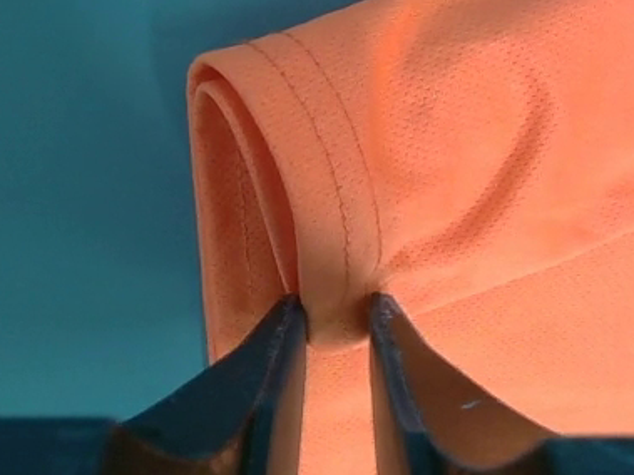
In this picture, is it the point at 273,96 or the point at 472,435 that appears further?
the point at 273,96

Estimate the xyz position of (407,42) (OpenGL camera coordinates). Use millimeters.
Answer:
(17, 37, -124)

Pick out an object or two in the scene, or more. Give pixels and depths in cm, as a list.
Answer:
- stitched hem (323, 183): 11.9 cm

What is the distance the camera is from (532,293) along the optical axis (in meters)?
0.170

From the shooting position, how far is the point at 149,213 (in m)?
0.138

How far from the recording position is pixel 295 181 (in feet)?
0.383

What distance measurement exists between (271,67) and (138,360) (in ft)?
0.250

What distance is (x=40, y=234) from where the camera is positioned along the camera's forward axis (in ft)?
0.443

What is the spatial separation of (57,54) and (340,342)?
0.080 m

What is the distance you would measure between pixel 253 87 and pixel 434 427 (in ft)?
0.220

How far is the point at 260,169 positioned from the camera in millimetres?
121

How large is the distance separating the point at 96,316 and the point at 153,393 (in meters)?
0.025

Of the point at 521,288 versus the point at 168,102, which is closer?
the point at 168,102

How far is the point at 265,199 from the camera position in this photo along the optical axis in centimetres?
12.4

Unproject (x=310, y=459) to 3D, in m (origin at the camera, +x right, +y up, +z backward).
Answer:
(-0.002, -0.059, -0.174)

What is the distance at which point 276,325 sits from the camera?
0.121 metres

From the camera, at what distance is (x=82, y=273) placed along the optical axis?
0.461 feet

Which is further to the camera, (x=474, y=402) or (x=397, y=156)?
(x=397, y=156)
